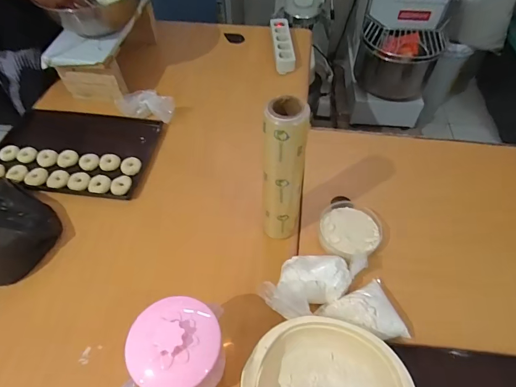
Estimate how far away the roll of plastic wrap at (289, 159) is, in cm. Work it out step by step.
Opposite edges: (286, 95), (286, 238)
True span ≈ 24.3 cm
Apparent span = 238 − 95 = 143 px
Focal length ≈ 350 px
Distance = focal length × true span / apparent span = 350 × 24.3 / 143 = 59.5 cm
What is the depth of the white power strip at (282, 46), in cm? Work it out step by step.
Opposite edges: (279, 18), (287, 73)
True span ≈ 16.8 cm
Apparent span = √((287 − 279)² + (73 − 18)²) = 56 px
Distance = focal length × true span / apparent span = 350 × 16.8 / 56 = 105.0 cm
